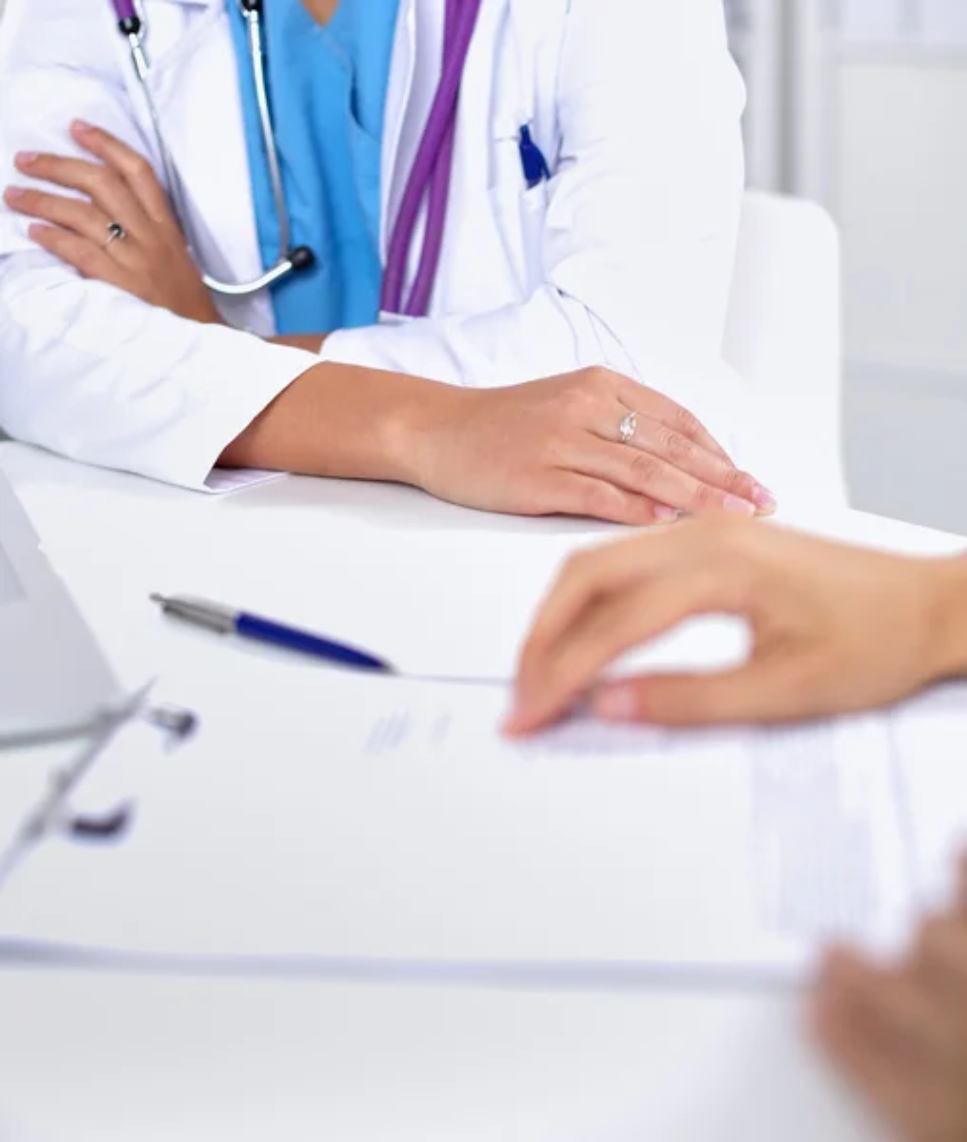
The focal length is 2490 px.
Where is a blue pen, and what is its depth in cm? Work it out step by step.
Pixel: (269, 632)
Edges: (151, 598), (393, 670)
Size in the image = sqrt((393 - 151)^2 + (670 - 598)^2) = 252 px
Real size ≈ 12.3 cm
Distance from the camera = focal length * real size / size in the image = 2490 * 12.3 / 252 = 121.5 cm
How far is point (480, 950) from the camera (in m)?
0.983
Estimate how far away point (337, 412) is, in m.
1.498
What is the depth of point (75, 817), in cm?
106.9
